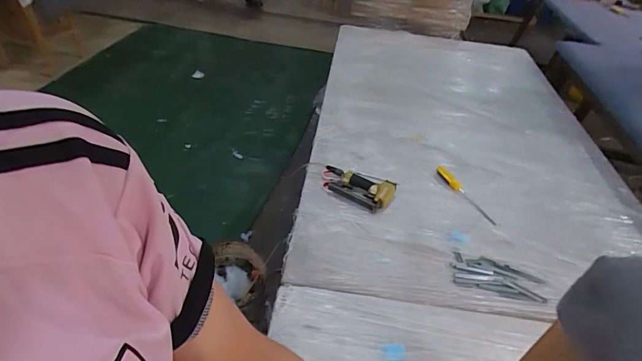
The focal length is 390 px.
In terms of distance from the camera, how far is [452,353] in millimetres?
879

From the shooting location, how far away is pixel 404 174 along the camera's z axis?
139.7cm

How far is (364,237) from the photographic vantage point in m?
1.13

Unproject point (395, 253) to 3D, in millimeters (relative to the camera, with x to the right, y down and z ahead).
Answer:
(211, 206, 1092)

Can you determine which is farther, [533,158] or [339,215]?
[533,158]

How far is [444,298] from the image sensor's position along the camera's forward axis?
3.282ft

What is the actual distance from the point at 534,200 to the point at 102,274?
138.7 centimetres

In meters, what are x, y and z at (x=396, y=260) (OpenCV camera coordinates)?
(0.209, 0.223, 1.075)

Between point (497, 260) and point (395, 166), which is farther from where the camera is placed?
point (395, 166)

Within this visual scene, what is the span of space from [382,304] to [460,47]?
200.2 cm

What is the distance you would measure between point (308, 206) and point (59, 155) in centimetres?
103.0

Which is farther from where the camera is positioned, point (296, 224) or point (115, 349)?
point (296, 224)

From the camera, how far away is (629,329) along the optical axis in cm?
23.3

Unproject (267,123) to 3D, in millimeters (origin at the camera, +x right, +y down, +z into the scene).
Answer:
(-370, -395, 2657)

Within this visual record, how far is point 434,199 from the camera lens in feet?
4.30

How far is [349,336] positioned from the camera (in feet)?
2.98

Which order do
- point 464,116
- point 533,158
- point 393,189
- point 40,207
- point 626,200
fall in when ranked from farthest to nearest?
point 464,116, point 533,158, point 626,200, point 393,189, point 40,207

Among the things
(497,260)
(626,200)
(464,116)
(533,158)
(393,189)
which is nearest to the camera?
(497,260)

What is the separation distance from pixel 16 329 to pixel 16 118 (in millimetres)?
97

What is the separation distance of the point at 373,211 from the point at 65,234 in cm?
107.5

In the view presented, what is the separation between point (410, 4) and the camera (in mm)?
2656

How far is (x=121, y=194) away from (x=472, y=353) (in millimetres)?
901

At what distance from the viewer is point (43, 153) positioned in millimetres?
188
